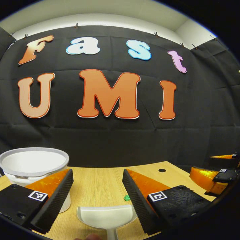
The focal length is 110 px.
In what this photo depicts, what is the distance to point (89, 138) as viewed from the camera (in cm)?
57.8

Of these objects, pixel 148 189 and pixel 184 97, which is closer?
pixel 148 189

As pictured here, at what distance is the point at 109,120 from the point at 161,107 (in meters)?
0.37

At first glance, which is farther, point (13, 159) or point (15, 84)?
point (15, 84)

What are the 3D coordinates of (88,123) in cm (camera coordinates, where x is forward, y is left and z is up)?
(57.2, 17.2, -2.2)

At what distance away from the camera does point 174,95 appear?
0.72 metres

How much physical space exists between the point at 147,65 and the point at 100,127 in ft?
1.95

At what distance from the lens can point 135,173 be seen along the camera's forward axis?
136 millimetres

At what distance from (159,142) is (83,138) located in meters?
0.51

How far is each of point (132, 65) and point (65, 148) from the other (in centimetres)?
73.8

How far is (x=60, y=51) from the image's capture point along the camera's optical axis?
496 millimetres

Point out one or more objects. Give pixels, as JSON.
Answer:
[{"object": "green scrap", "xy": [127, 197]}, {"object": "white bin", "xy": [33, 166]}, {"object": "wooden desk", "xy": [97, 181]}, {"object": "white dustpan", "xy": [107, 216]}]

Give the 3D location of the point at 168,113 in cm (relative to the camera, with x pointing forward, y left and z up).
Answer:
(70.2, -35.0, 5.2)

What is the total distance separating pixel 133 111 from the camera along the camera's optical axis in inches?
24.86

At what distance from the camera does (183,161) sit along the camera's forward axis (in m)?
0.81

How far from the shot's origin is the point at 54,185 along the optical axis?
3.27 inches

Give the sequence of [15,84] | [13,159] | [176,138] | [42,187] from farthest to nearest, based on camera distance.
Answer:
[176,138], [15,84], [13,159], [42,187]

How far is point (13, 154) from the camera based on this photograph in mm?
224
